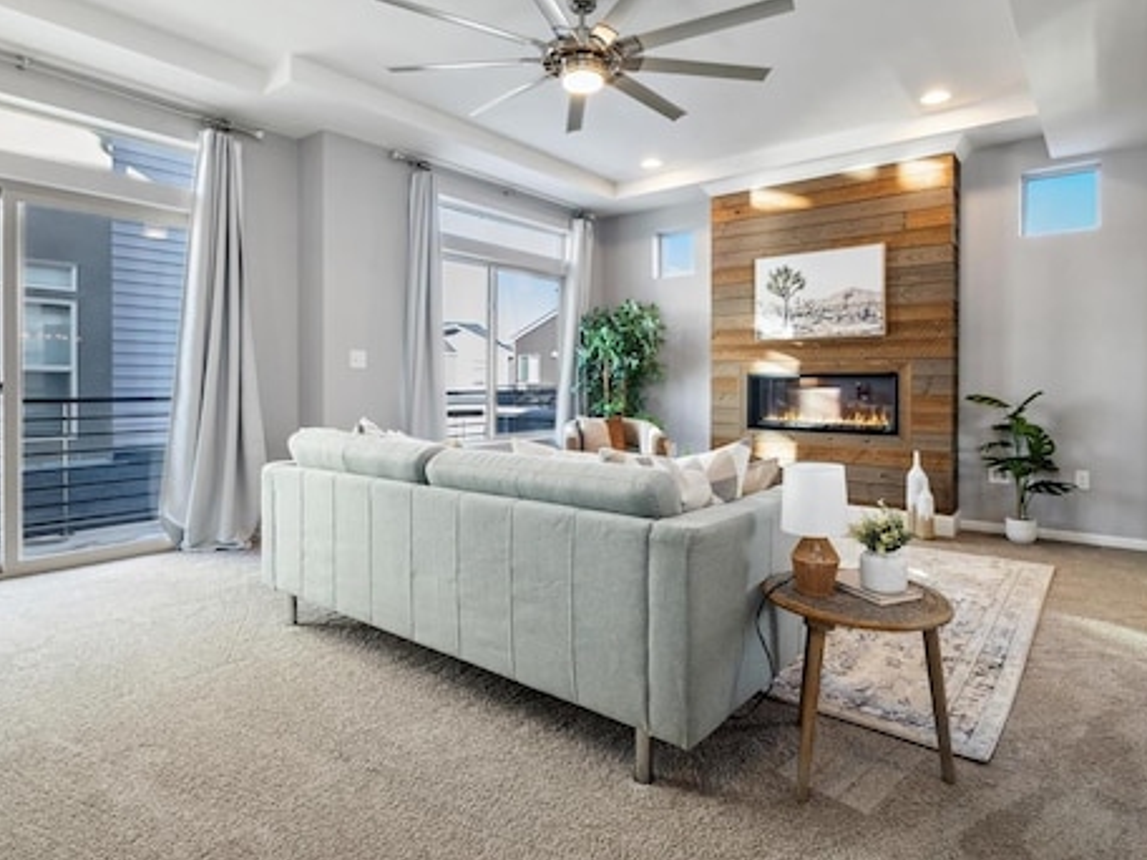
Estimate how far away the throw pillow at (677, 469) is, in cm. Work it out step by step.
Edge pixels: (612, 447), (707, 507)
True size ~ 34.8 cm
Size in the image = sqrt((707 - 612)**2 + (507 - 447)**2) = 112 px
Focal length ~ 680 px
Distance = focal length * true size / size in the image = 680 * 34.8 / 112 = 211.3 cm
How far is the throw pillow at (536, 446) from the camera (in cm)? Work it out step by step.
Edge pixels: (509, 445), (561, 449)
True size ~ 19.5 cm
Size in the image = sqrt((561 - 509)**2 + (449 - 445)**2) = 52 px
Distance = focal length * true size / size in the image = 680 * 19.5 / 52 = 255.0 cm
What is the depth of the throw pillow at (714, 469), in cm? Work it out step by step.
Edge pixels: (674, 461), (750, 461)
True size ~ 25.5 cm
Size in the image = 750 - 674 = 76 px
Distance = focal length * true size / size in the image = 680 * 25.5 / 76 = 228.2 cm
